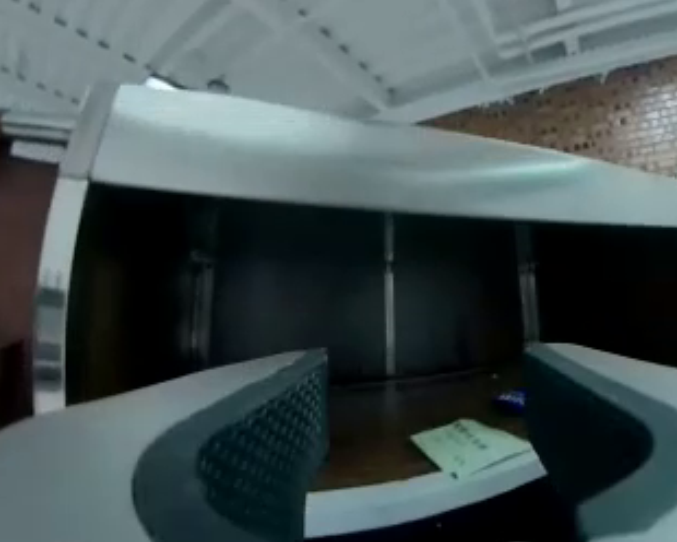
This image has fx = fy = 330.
### Estimate the camera's range to the green booklet near (x=477, y=451).
295 mm

### Estimate the camera's range to the spot at pixel (x=667, y=55).
1209 mm

### Estimate the camera's range to the spot at pixel (x=660, y=226).
300 mm

### Estimate the camera's range to the spot at pixel (x=418, y=398).
515 mm

### Estimate the camera's range to the spot at pixel (x=153, y=79).
2356 mm

### Estimate the camera's range to the spot at pixel (x=287, y=331).
663 mm

### Which is nearest the camera out of the spot at pixel (x=177, y=66) and the spot at pixel (x=156, y=105)?
The spot at pixel (x=156, y=105)

